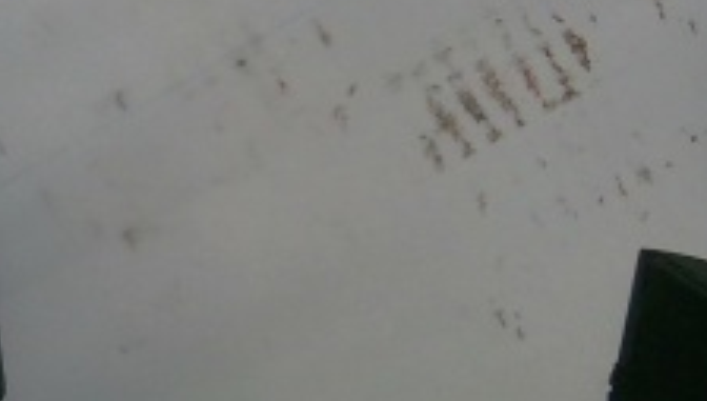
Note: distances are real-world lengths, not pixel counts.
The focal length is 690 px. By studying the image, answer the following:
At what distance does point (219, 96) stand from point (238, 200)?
3.9 centimetres

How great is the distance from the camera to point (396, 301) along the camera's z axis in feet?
0.871

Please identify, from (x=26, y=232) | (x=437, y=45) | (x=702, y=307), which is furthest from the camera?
(x=437, y=45)

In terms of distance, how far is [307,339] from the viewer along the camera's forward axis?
260 mm

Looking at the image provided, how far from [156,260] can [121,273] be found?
0.55 inches

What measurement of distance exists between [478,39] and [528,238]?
0.252 ft

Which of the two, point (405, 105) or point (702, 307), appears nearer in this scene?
point (702, 307)

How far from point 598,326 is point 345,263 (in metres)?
0.101

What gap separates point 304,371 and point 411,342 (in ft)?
0.139

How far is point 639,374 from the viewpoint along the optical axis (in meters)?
0.098

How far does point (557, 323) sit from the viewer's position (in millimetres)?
277

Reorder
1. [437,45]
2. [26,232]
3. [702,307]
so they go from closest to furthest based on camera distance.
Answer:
[702,307]
[26,232]
[437,45]

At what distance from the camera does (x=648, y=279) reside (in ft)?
0.313

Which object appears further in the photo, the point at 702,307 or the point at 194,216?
the point at 194,216

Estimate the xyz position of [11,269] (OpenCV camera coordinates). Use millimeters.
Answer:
(-128, 26, 239)

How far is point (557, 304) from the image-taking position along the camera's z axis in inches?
10.90

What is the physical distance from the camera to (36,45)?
0.237 metres

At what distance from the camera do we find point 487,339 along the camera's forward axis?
27.3cm

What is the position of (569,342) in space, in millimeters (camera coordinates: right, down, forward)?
(81, 55, 279)

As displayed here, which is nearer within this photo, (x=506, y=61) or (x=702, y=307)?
(x=702, y=307)

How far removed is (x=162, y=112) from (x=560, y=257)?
16.0 cm

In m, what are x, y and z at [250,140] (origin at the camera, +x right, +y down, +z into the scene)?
(-0.039, -0.022, 0.253)

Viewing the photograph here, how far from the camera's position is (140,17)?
24.4 centimetres
